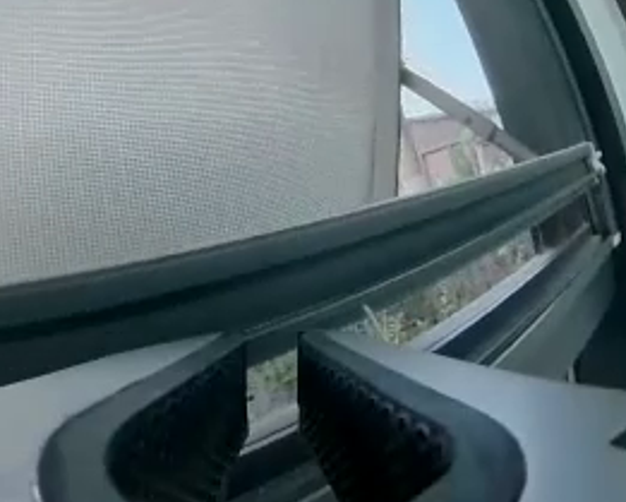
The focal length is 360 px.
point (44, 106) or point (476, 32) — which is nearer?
point (44, 106)

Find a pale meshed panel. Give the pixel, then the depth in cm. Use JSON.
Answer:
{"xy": [118, 3], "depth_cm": 31.2}

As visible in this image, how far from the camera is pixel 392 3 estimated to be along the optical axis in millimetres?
509

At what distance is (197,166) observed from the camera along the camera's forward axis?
0.444m

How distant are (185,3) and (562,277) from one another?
50.6cm

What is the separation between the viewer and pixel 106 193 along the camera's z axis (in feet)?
1.263

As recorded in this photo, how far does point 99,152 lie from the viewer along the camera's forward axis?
14.33 inches

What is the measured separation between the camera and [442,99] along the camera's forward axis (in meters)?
0.517

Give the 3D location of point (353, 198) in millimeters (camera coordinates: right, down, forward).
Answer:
(71, -89, 621)

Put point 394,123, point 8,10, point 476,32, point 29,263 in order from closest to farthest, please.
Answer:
point 8,10, point 29,263, point 476,32, point 394,123

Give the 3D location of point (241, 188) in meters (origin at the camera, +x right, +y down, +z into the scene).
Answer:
(-0.099, -0.085, 0.491)

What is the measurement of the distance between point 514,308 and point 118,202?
41.7cm

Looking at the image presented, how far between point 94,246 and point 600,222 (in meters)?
0.602

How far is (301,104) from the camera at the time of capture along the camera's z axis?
50.7 cm

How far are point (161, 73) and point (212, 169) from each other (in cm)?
14.2

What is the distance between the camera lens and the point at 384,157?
61.3 centimetres

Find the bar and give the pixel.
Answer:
[94,291]

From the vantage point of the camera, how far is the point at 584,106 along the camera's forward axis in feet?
1.198

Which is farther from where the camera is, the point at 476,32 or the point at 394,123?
the point at 394,123
